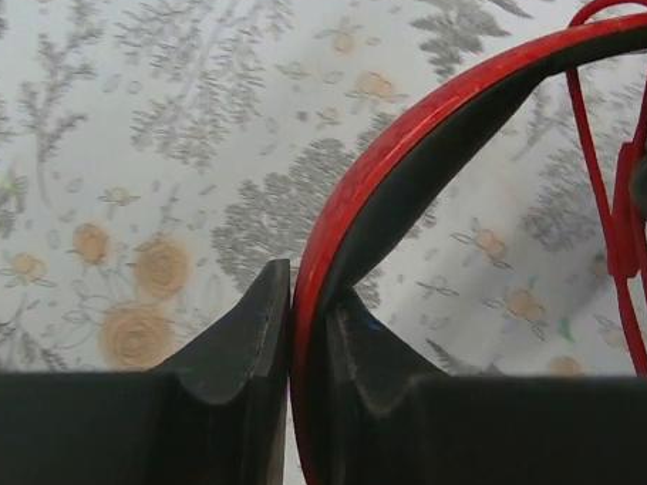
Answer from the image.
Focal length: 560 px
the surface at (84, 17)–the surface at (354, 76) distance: 13.9 cm.
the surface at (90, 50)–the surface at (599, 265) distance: 27.7 cm.
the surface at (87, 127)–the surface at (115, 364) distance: 12.5 cm.
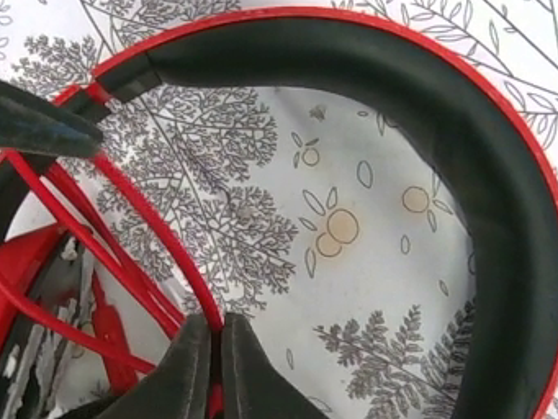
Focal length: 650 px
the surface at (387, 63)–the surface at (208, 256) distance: 8.5 cm.
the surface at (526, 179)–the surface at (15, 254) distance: 13.4 cm.
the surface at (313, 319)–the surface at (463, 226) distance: 5.6 cm.
